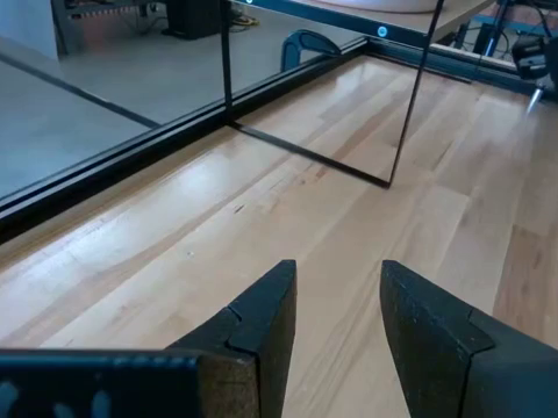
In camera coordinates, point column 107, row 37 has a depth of 3.53 m.
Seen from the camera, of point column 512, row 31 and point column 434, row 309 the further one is point column 512, row 31.
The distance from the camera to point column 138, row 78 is 2.86 m.
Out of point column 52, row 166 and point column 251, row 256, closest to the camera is point column 251, row 256.
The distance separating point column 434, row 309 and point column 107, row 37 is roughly 4.11 m.
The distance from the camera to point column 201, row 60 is 3.25 m.
